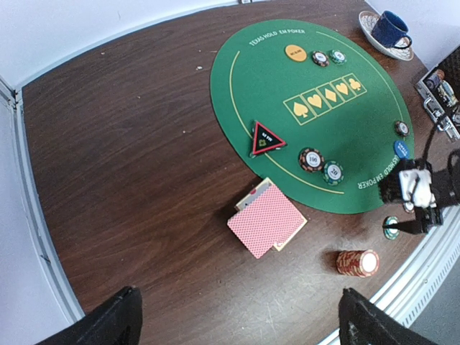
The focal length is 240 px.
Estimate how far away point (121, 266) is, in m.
0.31
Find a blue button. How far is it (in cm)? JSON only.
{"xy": [401, 150], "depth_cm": 44.2}
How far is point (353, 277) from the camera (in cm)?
35.5
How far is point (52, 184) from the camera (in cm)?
32.1
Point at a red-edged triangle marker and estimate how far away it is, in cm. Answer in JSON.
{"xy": [266, 141], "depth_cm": 38.4}
